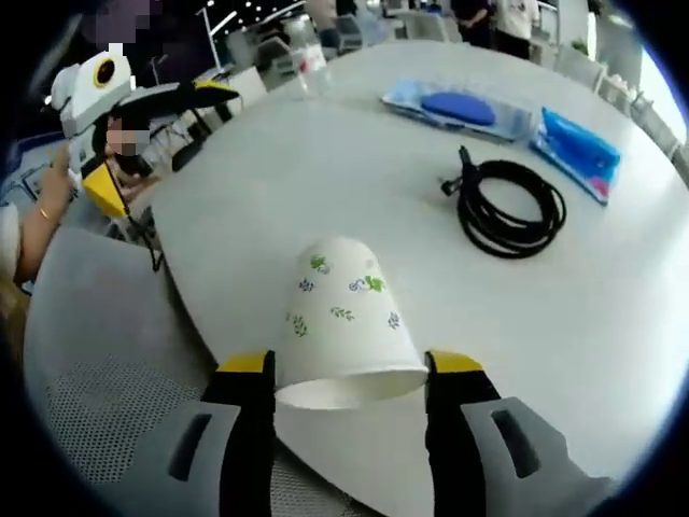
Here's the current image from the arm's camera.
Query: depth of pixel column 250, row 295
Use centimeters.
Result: ~18.2 centimeters
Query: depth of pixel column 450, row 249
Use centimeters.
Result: ~16.0 centimeters
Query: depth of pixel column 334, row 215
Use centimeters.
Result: ~20.3 centimeters
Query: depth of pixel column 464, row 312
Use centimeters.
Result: ~13.5 centimeters
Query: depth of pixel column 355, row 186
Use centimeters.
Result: ~21.5 centimeters
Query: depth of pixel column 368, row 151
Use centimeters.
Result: ~24.2 centimeters
